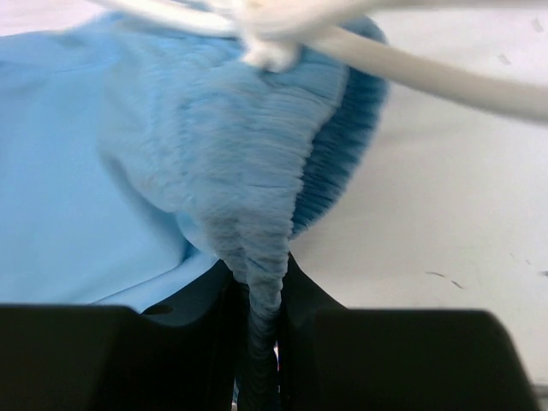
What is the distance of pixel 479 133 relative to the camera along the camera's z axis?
8.66 inches

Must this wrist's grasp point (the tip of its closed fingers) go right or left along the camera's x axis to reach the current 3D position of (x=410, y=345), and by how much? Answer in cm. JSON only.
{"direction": "right", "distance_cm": 1.9}

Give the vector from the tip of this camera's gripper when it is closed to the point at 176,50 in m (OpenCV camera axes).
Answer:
(-0.047, -0.103, 0.031)

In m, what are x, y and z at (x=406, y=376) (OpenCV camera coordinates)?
(0.012, 0.015, 0.030)

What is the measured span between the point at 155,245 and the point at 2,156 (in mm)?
127

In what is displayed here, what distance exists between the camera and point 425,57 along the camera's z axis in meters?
0.202

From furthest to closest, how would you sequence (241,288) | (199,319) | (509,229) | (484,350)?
(509,229)
(241,288)
(199,319)
(484,350)

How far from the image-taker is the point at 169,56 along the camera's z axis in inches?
7.10

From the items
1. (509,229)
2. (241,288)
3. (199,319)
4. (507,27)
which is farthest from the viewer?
(509,229)

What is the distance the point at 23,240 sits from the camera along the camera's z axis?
26.9cm

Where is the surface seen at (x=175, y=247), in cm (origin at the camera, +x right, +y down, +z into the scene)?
(-7.3, 2.7, 24.7)

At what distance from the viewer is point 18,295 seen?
29.1 centimetres

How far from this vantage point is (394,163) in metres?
0.233

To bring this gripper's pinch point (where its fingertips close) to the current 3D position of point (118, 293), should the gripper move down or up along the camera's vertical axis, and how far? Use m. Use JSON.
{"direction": "down", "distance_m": 0.051}

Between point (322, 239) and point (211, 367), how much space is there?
0.204m

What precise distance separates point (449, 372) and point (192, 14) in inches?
7.92

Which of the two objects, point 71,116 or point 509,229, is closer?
point 71,116

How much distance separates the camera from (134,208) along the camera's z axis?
0.762ft

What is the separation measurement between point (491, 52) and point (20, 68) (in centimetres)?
28.9

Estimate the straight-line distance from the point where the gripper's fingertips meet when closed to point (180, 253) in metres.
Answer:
0.119

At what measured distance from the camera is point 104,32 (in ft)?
0.612

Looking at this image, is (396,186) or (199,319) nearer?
(199,319)

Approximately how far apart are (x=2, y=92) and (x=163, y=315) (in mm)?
237

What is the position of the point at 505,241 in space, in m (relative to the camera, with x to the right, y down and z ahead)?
(0.178, 0.024, 0.255)

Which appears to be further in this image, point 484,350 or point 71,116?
point 71,116

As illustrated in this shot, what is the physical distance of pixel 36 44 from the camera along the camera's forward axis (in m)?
0.201

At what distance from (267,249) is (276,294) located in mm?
14
